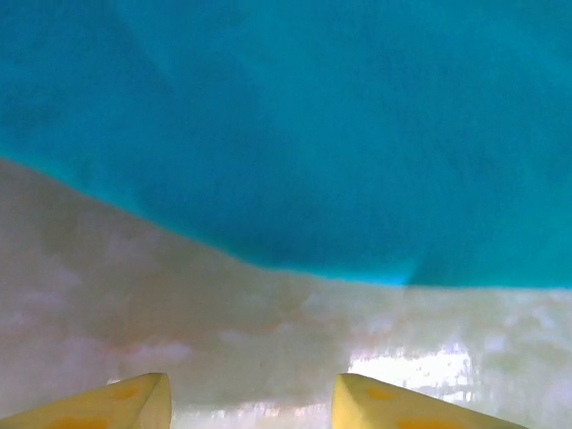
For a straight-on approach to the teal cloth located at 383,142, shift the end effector 1 inch to the right and 2 inches up.
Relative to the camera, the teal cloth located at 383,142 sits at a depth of 4 inches.
